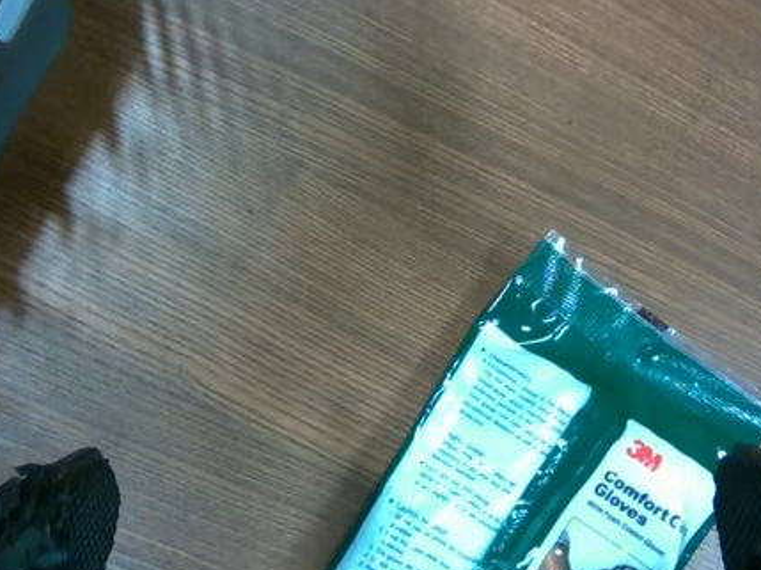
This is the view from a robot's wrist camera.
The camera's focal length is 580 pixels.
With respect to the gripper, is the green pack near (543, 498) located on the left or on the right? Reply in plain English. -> right
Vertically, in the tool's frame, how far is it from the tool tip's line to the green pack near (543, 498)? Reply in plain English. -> 11.1 centimeters down in the tool frame.
